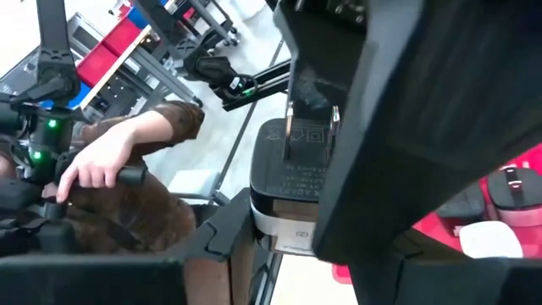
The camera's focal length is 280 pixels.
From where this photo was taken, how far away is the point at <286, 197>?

The point at <286, 197> sits about 74 mm away.

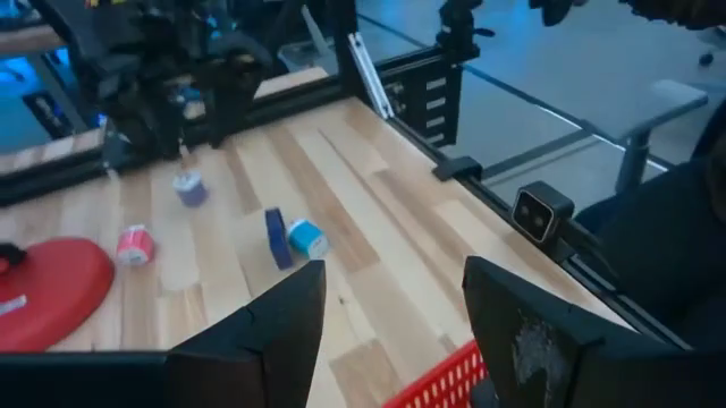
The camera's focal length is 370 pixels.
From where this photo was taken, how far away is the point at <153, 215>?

The point at <153, 215> sits about 478 mm away.

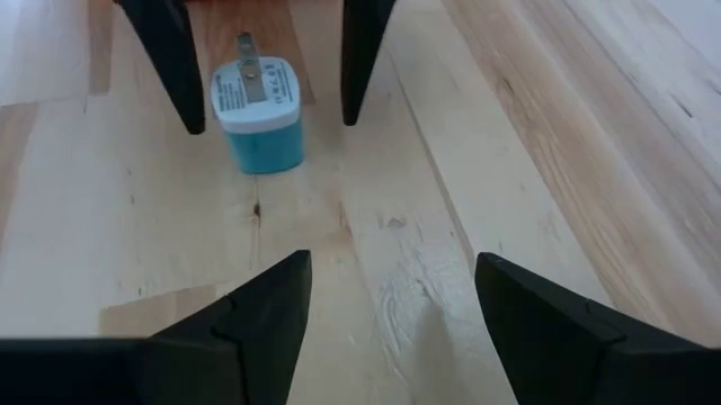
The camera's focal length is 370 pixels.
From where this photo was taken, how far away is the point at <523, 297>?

The point at <523, 297> sits about 80 mm away.

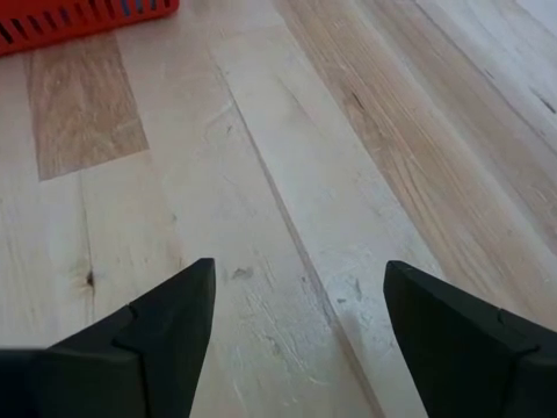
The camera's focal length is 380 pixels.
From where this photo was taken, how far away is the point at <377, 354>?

The point at <377, 354> sits about 126 mm away.

